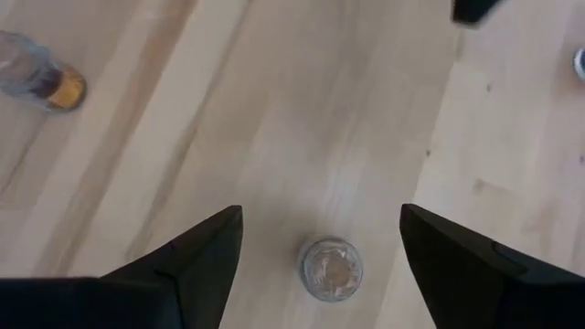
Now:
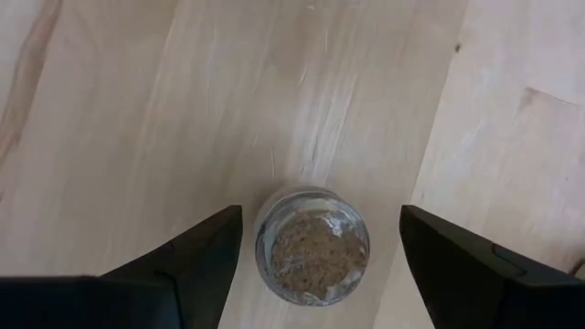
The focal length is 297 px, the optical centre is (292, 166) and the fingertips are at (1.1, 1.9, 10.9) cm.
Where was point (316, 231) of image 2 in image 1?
[333, 258]
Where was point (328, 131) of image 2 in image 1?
[344, 202]
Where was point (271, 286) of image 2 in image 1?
[308, 288]
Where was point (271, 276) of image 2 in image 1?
[308, 283]
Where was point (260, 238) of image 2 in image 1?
[301, 262]
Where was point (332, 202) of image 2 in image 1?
[342, 244]
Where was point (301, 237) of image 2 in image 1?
[324, 260]
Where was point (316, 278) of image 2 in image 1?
[331, 283]
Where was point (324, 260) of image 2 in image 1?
[336, 273]
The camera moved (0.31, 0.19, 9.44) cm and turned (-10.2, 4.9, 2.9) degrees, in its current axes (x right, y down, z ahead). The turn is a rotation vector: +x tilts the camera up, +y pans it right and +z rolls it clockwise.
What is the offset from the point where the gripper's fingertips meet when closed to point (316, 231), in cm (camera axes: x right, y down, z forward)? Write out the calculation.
In image 1: (333, 258)
Lens distortion: small
Without the rotation = (333, 258) rotated by (10.2, -4.9, -2.9) degrees = (309, 201)
Shift in y = 201 - 231 = -30 px
Pixels from centre = 201 - 166 = 35 px
Depth = (focal length * move down - pixels from centre * move ahead) / shift = (297 * 0.19 - 35 * 9.44) / (-30) = (56.43 - 330.4) / (-30) = -273.97 / (-30) = 9.1 cm
Right of the camera = (x - centre x) * depth / focal length = (316 - 292) * 9.1 / 297 = 0.7 cm
Down from the camera = (y - centre y) * depth / focal length = (231 - 166) * 9.1 / 297 = 2.0 cm
Offset = (right, down, depth) - fingertips = (0.7, 2.0, 9.1) - (1.1, 1.9, 10.9) = (-0.4, 0.1, -1.8) cm
Between the fingers? yes
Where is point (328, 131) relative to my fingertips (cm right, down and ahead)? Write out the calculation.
In image 1: (344, 202)
Lens distortion: small
Without the rotation = (344, 202) rotated by (10.2, -4.9, -2.9) degrees = (318, 147)
Shift in y = 147 - 131 = 16 px
Pixels from centre = 147 - 166 = -19 px
Depth = (focal length * move down - pixels from centre * move ahead) / shift = (297 * 0.19 - (-19) * 9.44) / 16 = (56.43 - (-179.36)) / 16 = 235.79 / 16 = 14.7 cm
Right of the camera = (x - centre x) * depth / focal length = (328 - 292) * 14.7 / 297 = 1.8 cm
Down from the camera = (y - centre y) * depth / focal length = (131 - 166) * 14.7 / 297 = -1.7 cm
Offset = (right, down, depth) - fingertips = (1.8, -1.7, 14.7) - (1.1, 1.9, 10.9) = (0.7, -3.6, 3.8) cm
Between the fingers? no
